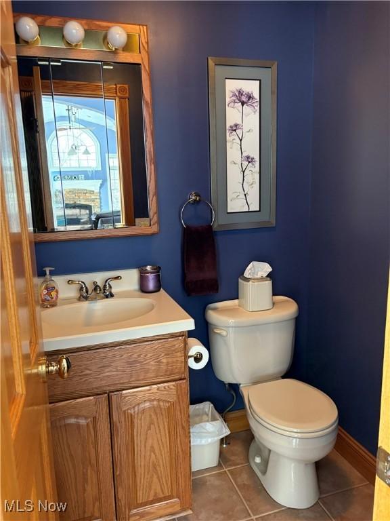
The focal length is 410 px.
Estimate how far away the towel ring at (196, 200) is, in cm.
197.3
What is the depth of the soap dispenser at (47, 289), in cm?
171.5
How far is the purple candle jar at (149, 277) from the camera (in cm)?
188.5
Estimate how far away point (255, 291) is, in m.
2.006
